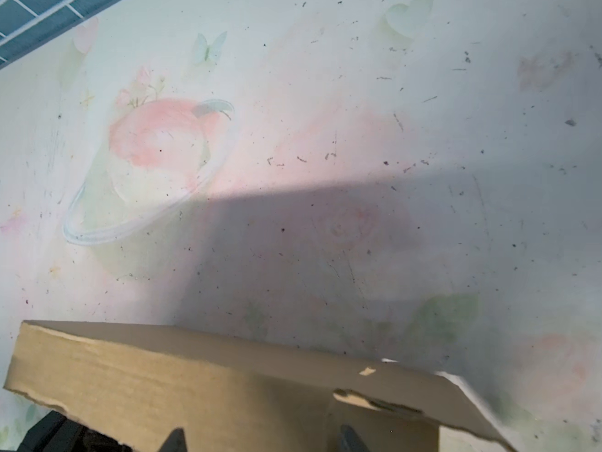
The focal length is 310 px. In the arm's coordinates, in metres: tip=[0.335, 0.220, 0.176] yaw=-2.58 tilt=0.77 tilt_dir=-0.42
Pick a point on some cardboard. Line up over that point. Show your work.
Cardboard: pixel (260, 401)
Spot straight below the gripper: (275, 427)
Error right in the picture ≈ -0.006 m
Error up in the picture ≈ 0.007 m
Picture right, in the arm's axes = (cos(yaw), sin(yaw)) = (cos(-2.58), sin(-2.58)) = (-0.846, -0.533)
Picture up, in the arm's axes = (-sin(yaw), cos(yaw)) = (0.533, -0.846)
Move = error right × picture right + error up × picture up = -0.006 × (-0.846, -0.533) + 0.007 × (0.533, -0.846) = (0.009, -0.003) m
Target = tip + move = (0.335, 0.220) + (0.009, -0.003) = (0.344, 0.217) m
Distance to move = √(0.009² + (-0.003)²) = 0.009 m
Lined up before the move (within 0.02 m)? 0.009 < 0.02, so yes
